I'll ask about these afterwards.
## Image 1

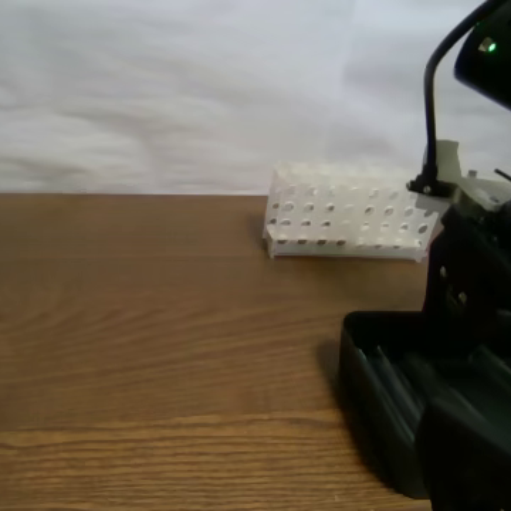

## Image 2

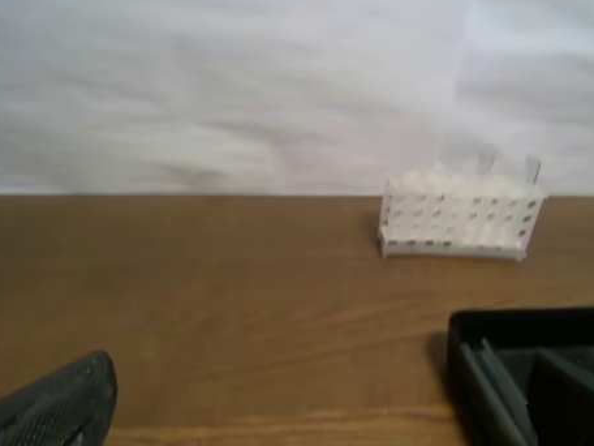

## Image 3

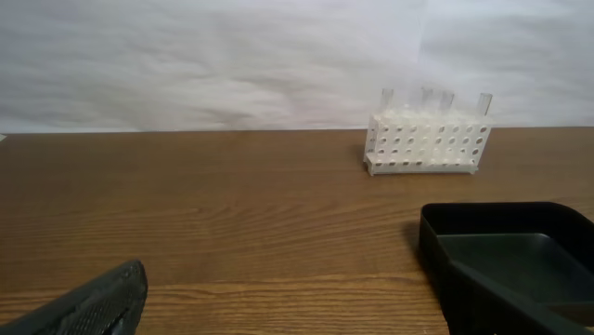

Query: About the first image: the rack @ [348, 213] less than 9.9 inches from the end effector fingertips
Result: No
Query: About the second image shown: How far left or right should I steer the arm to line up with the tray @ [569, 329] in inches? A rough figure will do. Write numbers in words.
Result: Nine inches to the right
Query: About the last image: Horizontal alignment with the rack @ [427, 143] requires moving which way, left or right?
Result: Right
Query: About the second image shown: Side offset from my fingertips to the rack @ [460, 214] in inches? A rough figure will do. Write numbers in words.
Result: Six inches to the right
